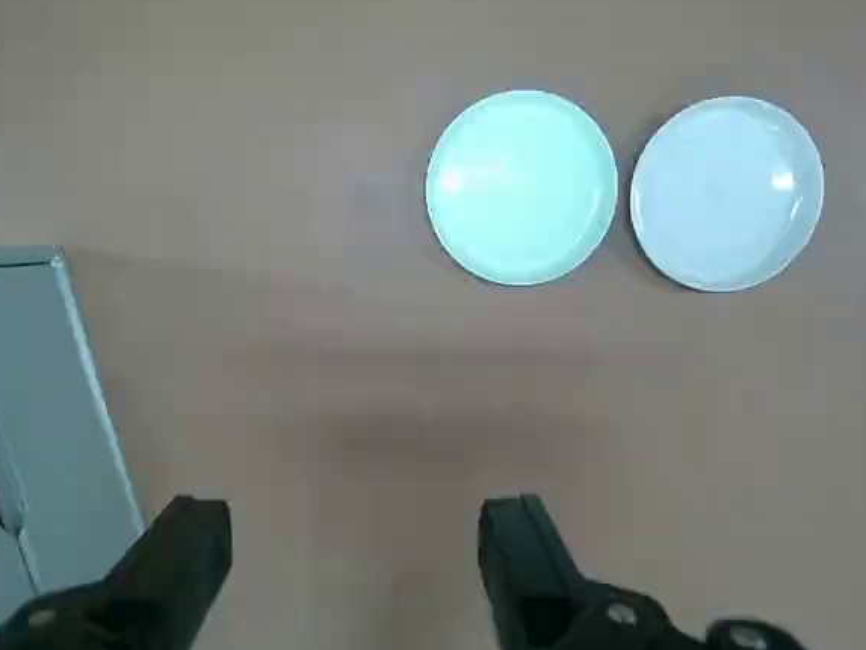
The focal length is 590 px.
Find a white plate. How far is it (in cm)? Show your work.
Pixel: (729, 180)
Opposite edges: (726, 97), (726, 290)
Span in pixels = 290 - 97 = 193 px
Actual span ≈ 18.5 cm
Depth = focal length * actual span / span in pixels = 590 * 18.5 / 193 = 56.6 cm
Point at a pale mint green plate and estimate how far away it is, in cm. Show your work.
Pixel: (520, 182)
Opposite edges: (522, 91), (522, 284)
Span in pixels = 284 - 91 = 193 px
Actual span ≈ 18.5 cm
Depth = focal length * actual span / span in pixels = 590 * 18.5 / 193 = 56.6 cm
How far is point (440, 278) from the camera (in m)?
0.590
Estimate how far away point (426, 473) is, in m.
0.617
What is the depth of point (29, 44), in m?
0.565
